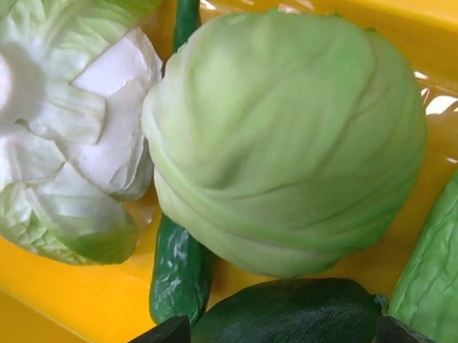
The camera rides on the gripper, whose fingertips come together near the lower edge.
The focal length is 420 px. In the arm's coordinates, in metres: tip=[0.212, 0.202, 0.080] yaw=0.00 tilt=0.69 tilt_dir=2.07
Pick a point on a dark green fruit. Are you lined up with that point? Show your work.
Dark green fruit: at (283, 333)
Where the gripper would land if lowered vertically: (303, 304)
Offset right in the picture ≈ -0.006 m
Offset up in the picture ≈ -0.010 m
Picture right, in the arm's axes = (cos(yaw), sin(yaw)) = (cos(0.00), sin(0.00)) = (1.000, 0.000)
Picture up, in the arm's axes = (-sin(yaw), cos(yaw)) = (0.000, 1.000)
Move = offset right · picture right + offset up · picture up = -0.006 · (1.000, 0.000) + (-0.010) · (0.000, 1.000) = (-0.006, -0.010) m
Goal = tip + move = (0.212, 0.202) + (-0.006, -0.010) = (0.206, 0.192) m
Length of the move = √((-0.006)² + (-0.010)²) = 0.012 m
Lined up (within 0.02 m)? 0.012 < 0.02, so yes
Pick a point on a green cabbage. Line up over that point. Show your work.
Green cabbage: at (283, 123)
Where the gripper would land if lowered vertically: (303, 304)
Offset right in the picture ≈ 0.007 m, after correcting for the viewing angle (in raw pixels, the point is left of the landing spot)
Offset up in the picture ≈ 0.069 m
Picture right, in the arm's axes = (cos(yaw), sin(yaw)) = (cos(0.00), sin(0.00)) = (1.000, 0.000)
Picture up, in the arm's axes = (-sin(yaw), cos(yaw)) = (0.000, 1.000)
Move = offset right · picture right + offset up · picture up = 0.007 · (1.000, 0.000) + 0.069 · (0.000, 1.000) = (0.007, 0.069) m
Goal = tip + move = (0.212, 0.202) + (0.007, 0.069) = (0.219, 0.271) m
Length of the move = √(0.007² + 0.069²) = 0.069 m
Lined up before moving (within 0.02 m)? 0.069 ≥ 0.02, so no
